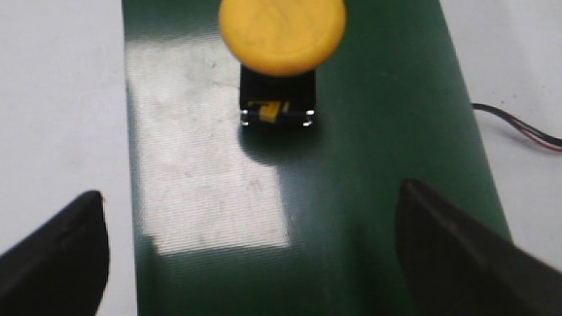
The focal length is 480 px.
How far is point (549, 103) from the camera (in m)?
0.28
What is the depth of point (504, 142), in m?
0.27
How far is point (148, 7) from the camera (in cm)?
22.8
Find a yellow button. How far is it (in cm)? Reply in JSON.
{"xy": [282, 16], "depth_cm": 13.3}
